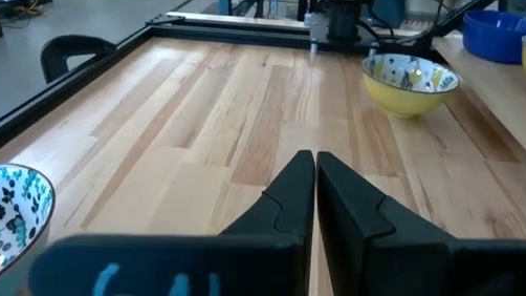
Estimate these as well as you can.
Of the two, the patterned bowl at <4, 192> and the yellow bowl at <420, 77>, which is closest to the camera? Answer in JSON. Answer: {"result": "patterned bowl"}
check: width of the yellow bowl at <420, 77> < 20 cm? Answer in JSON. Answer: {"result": true}
